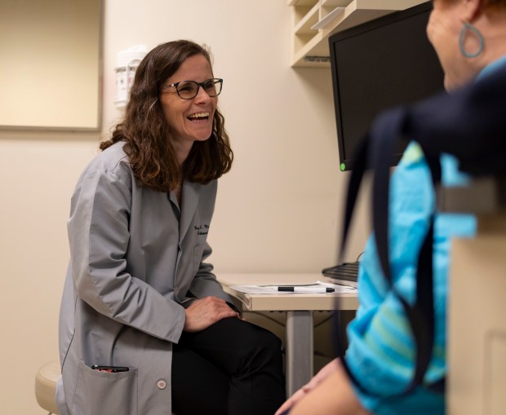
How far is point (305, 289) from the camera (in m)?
1.735
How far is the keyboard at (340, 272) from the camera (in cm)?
201.2
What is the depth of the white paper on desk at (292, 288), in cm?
180.6
